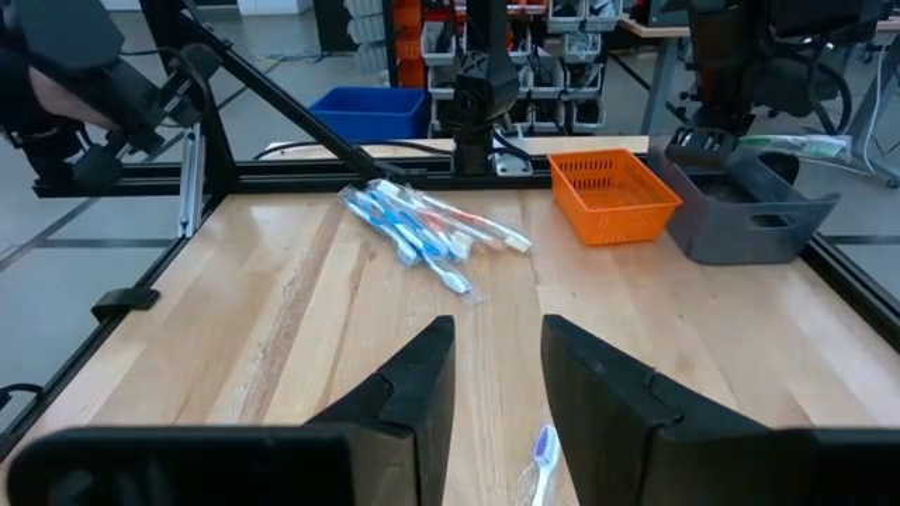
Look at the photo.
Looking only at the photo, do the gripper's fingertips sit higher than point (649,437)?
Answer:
Yes
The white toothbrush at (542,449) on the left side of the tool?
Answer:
No
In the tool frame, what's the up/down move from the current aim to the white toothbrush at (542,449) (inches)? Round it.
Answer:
down: 8
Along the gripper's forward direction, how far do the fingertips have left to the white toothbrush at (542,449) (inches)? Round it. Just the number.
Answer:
6
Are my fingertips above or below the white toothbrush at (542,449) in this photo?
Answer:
Above
